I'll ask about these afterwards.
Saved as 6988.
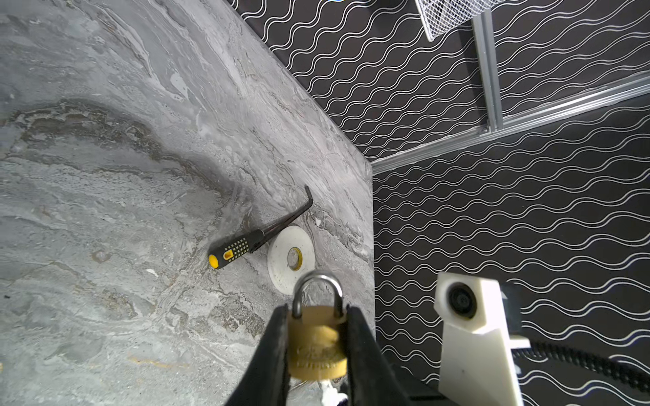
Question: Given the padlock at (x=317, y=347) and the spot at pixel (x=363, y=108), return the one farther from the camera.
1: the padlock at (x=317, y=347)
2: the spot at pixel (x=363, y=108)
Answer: 2

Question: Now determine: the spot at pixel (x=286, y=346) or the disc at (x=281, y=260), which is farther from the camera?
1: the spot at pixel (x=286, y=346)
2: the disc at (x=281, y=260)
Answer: 2

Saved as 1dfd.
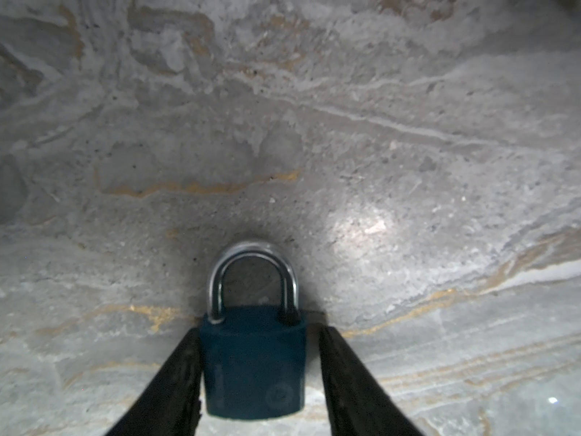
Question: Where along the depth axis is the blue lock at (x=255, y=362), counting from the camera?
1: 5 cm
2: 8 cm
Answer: 2

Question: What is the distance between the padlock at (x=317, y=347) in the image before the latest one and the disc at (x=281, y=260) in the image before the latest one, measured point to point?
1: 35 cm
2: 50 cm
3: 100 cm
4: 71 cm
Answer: 1

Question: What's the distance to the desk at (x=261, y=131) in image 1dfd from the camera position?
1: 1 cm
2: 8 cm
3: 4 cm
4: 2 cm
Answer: 2

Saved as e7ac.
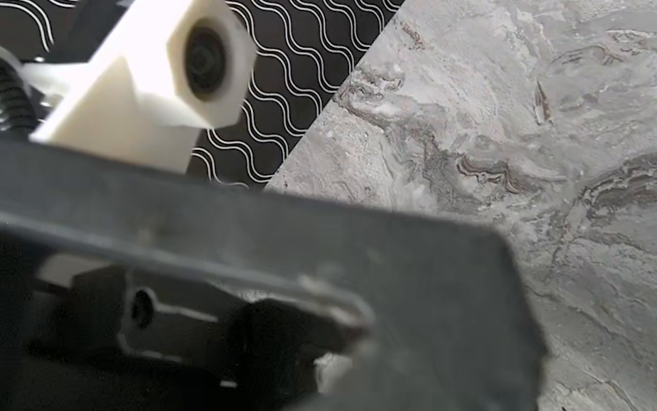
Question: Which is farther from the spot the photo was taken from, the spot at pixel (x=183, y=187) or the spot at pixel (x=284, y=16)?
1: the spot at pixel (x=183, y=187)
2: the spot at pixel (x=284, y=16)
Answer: 2

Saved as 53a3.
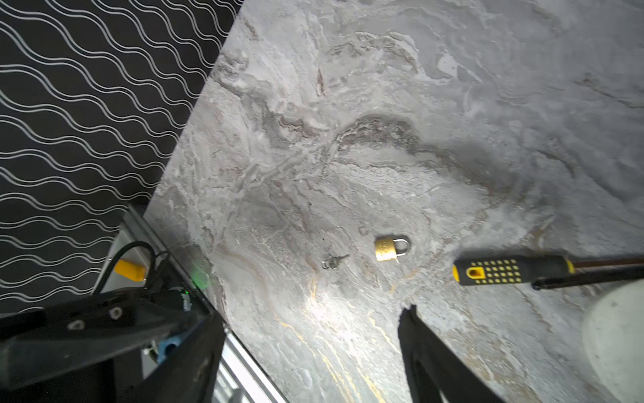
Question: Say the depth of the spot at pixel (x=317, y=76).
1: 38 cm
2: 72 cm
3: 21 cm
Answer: 1

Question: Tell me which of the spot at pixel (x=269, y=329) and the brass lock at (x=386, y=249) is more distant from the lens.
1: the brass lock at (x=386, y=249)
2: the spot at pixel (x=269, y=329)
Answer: 2

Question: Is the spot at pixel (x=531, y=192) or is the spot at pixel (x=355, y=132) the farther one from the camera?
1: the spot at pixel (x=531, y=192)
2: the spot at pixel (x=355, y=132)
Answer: 2

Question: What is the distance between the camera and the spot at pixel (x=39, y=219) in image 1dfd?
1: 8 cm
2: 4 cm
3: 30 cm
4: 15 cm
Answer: 1

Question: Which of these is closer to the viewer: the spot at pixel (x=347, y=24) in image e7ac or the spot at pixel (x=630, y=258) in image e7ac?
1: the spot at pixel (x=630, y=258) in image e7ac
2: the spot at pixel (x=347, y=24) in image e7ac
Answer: 1

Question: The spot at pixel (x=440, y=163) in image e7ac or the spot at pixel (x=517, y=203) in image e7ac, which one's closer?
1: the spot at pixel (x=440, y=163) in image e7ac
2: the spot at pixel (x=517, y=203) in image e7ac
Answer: 2

